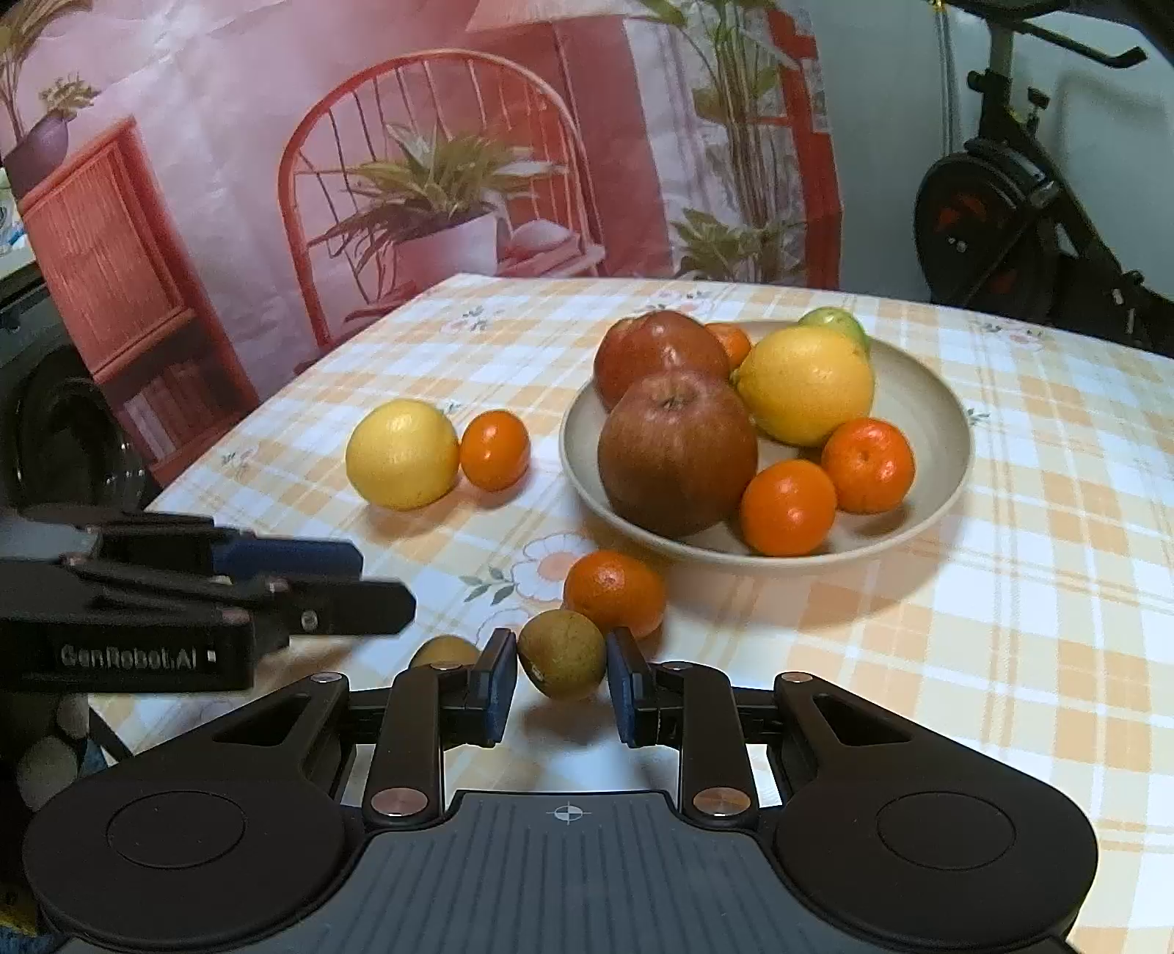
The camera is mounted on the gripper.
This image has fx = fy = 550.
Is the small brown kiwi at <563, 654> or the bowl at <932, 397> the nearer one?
The small brown kiwi.
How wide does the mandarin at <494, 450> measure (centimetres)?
3.5 cm.
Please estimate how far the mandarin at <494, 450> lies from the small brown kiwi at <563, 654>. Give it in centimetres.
14.9 cm.
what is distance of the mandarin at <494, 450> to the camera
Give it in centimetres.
26.2 cm.
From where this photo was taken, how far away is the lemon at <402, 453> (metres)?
0.253 m.
